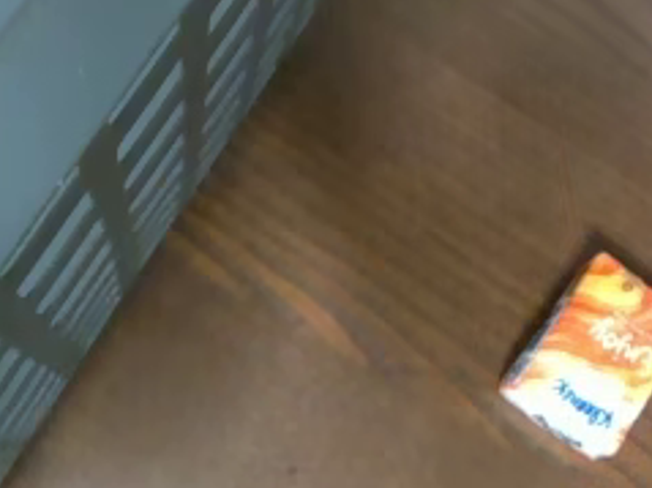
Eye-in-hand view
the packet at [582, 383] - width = 2.0 inches.
